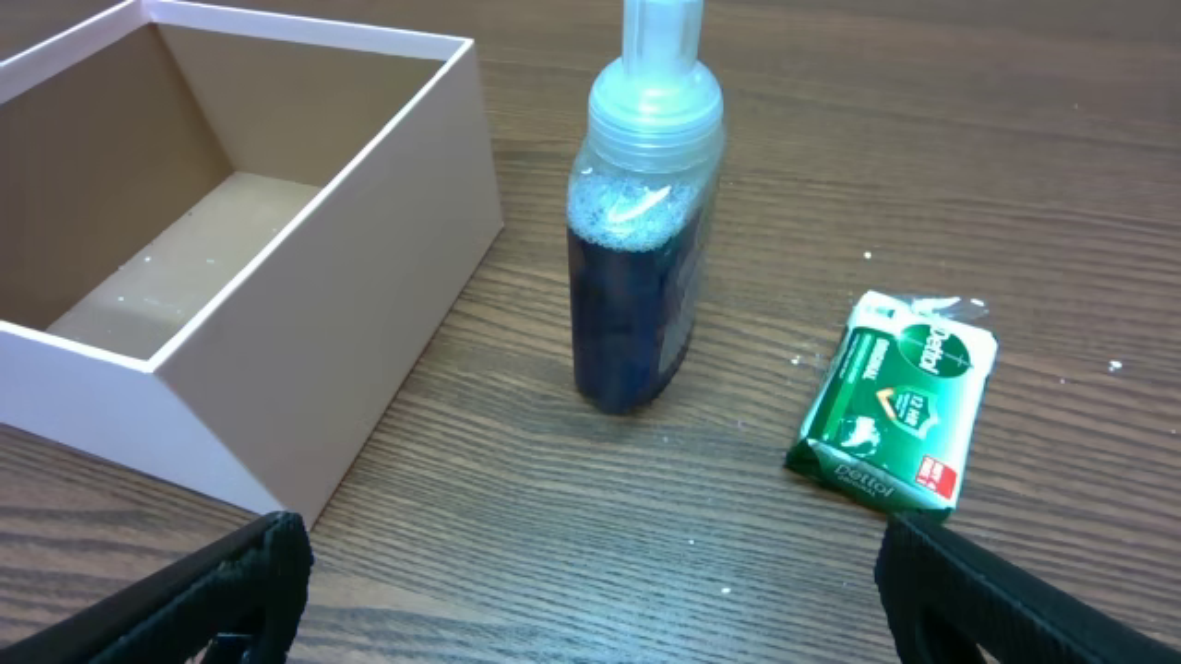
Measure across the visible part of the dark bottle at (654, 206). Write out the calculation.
Physical size: about 4.2 cm
Endpoints: (568, 194), (708, 215)
Size in pixels = sqrt((708 - 568)^2 + (215 - 194)^2) = 142 px
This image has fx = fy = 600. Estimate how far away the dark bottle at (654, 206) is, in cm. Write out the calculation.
Distance = focal length * physical size / size in pixels = 600 * 4.2 / 142 = 17.7 cm
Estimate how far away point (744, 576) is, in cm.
21.0
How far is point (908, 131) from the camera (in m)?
0.39
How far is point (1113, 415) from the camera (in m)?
0.25
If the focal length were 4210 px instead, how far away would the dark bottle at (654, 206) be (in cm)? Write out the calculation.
Distance = focal length * physical size / size in pixels = 4210 * 4.2 / 142 = 124.5 cm
